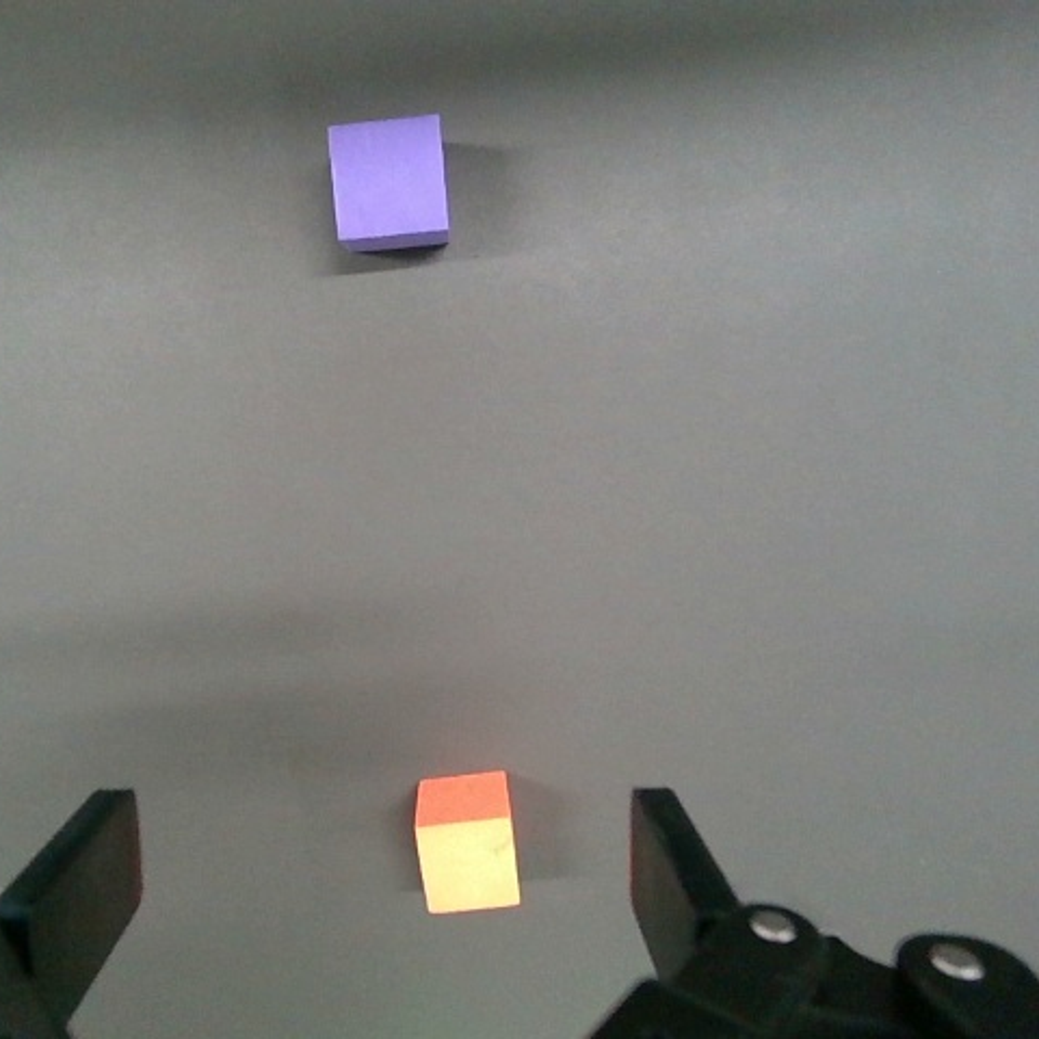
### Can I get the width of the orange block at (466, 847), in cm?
6.2 cm wide.

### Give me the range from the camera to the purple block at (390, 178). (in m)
0.447 m, roughly.

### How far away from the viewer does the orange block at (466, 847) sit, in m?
0.532 m.

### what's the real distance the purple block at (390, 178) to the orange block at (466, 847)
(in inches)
The distance is about 15.9 in.

